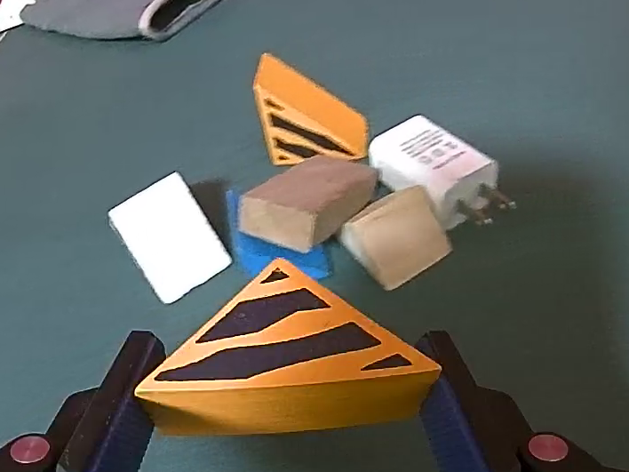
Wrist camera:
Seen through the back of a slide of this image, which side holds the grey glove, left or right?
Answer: right
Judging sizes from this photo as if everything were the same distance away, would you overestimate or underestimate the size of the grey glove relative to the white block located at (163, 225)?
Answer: underestimate
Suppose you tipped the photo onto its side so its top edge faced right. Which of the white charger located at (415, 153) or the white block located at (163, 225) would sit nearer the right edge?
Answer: the white charger
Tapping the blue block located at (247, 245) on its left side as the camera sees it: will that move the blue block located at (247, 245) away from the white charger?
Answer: no
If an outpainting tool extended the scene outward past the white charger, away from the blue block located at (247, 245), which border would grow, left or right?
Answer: right
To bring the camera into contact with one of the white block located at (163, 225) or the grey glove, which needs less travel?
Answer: the white block
